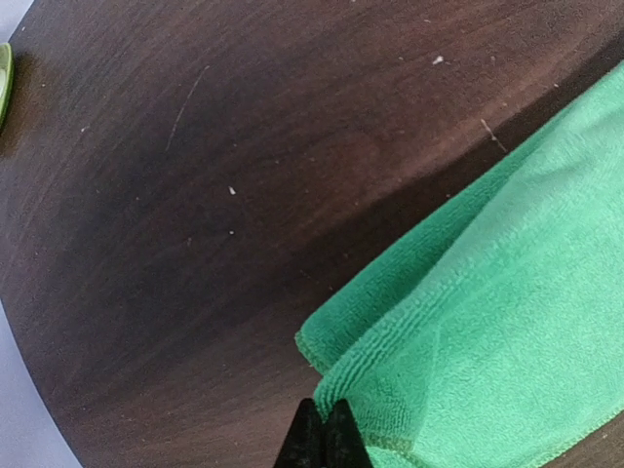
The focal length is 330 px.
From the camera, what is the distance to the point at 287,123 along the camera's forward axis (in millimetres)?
153

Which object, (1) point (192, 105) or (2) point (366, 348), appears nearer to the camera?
(2) point (366, 348)

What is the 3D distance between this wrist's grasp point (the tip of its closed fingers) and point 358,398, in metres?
0.012

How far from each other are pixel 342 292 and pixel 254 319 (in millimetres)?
55

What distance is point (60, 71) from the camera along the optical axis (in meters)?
0.205

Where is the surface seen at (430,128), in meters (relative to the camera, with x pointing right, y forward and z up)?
(0.050, 0.136, 0.052)

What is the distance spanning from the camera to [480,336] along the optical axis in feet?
0.417

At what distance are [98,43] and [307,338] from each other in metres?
0.271

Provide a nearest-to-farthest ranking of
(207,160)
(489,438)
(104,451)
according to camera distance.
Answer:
(489,438) → (207,160) → (104,451)

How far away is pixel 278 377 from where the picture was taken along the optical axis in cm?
16.7

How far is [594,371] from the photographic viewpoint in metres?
0.114

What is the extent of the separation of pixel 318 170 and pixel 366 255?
0.046 metres

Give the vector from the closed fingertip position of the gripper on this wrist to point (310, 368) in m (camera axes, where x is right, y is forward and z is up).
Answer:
(-0.006, 0.068, -0.011)

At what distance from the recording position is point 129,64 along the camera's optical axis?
179 millimetres

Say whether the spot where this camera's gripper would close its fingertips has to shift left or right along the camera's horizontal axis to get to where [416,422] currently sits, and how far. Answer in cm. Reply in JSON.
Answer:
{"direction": "right", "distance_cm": 4.3}

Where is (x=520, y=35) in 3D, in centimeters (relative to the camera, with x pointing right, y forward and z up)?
(9.8, 11.8, 10.2)

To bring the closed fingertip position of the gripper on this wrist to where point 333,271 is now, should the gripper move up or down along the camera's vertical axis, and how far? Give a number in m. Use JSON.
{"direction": "up", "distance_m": 0.040}

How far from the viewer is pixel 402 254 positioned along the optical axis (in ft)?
0.440

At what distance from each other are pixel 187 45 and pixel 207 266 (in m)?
0.136

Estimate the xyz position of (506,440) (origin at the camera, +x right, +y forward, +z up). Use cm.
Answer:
(9.4, 12.7, -9.9)

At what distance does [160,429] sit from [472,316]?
0.226m

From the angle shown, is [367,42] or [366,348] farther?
[367,42]

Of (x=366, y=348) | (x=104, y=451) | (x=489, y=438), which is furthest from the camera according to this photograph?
(x=104, y=451)

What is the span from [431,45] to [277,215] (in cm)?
11.3

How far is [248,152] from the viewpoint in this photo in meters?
0.160

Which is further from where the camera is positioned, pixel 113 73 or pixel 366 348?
pixel 113 73

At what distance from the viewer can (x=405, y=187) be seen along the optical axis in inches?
5.58
